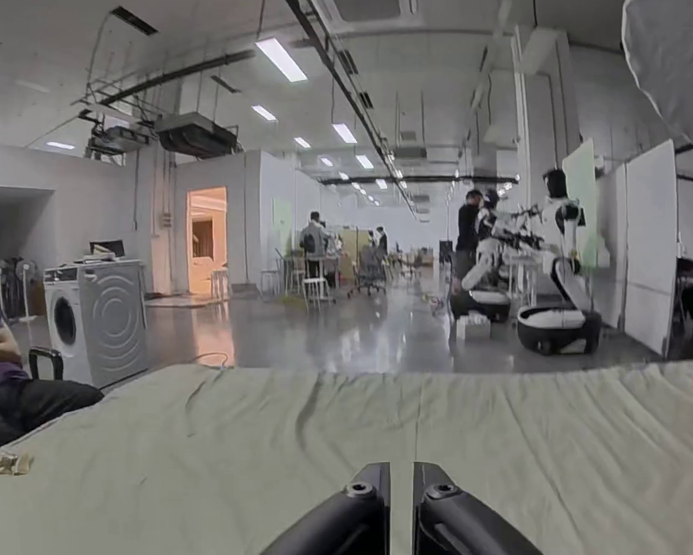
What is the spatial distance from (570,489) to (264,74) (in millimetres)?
7358

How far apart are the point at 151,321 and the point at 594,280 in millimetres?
5969

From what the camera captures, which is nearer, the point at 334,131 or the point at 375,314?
the point at 375,314

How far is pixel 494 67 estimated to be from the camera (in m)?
5.609

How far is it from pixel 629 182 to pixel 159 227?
7723 millimetres

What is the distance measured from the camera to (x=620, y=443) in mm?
488

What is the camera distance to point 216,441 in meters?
0.633

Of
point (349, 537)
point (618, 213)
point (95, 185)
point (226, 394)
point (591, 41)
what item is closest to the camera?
point (349, 537)

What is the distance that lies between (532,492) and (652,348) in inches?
112.59

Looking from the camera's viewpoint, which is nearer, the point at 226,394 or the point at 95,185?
the point at 226,394

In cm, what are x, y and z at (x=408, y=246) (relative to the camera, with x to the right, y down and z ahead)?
(121.4, -62.6, 701.3)

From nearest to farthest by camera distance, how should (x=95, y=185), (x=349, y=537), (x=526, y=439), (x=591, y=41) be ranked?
(x=349, y=537) → (x=526, y=439) → (x=591, y=41) → (x=95, y=185)

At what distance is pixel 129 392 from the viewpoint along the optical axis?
0.877m

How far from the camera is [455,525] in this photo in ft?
0.212

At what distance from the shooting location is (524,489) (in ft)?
1.395

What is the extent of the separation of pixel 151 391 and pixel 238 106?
24.244 feet

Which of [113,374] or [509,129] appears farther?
[509,129]

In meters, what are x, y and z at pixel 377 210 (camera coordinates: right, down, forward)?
(0.609, -1.364, 7.188)

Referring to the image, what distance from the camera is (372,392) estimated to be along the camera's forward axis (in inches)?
34.37

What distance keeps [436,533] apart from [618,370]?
1.128 metres

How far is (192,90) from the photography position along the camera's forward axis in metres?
6.219

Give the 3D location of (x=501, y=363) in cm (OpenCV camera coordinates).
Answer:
(117.9, 65.2, 250.5)

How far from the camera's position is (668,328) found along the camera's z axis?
194.7cm
